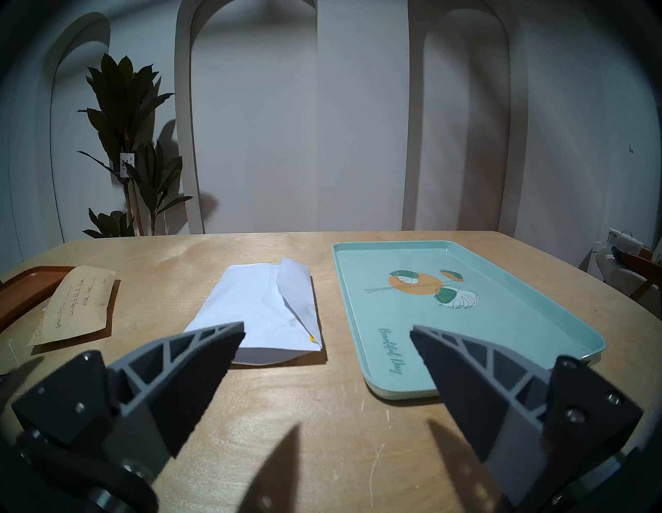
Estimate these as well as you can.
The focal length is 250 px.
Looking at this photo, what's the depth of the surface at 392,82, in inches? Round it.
50 inches
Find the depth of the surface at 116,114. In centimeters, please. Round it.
100 centimeters
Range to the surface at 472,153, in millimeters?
1585 millimeters
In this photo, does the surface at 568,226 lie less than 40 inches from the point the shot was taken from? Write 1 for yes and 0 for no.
0
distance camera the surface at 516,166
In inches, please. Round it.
59 inches
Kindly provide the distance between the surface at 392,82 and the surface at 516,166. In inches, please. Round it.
39 inches
